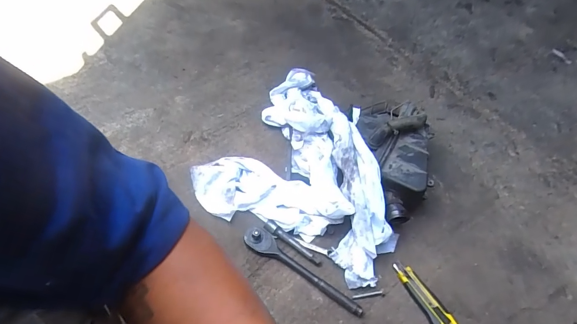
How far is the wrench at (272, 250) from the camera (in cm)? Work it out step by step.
Opposite edges: (244, 234), (362, 309)
Physical size parallel to the image plane ~ 25.5 cm
Size in the image = sqrt((362 - 244)**2 + (309 - 234)**2) = 140 px
Focal length ~ 340 px
Depth = focal length * physical size / size in the image = 340 * 25.5 / 140 = 61.9 cm
